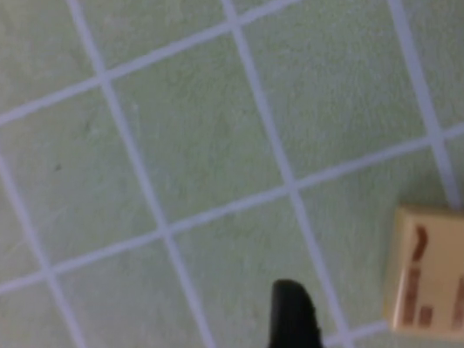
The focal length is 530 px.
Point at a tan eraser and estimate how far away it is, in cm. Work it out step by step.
Position in the image: (431, 275)
Opposite edges: (425, 336), (441, 210)
Size in pixels = sqrt((441 - 425)^2 + (336 - 210)^2) = 127 px
Actual size: about 3.5 cm
Depth = focal length * actual size / size in pixels = 530 * 3.5 / 127 = 14.6 cm
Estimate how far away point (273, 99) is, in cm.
14.8
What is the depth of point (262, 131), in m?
0.15
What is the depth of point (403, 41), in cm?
14.2
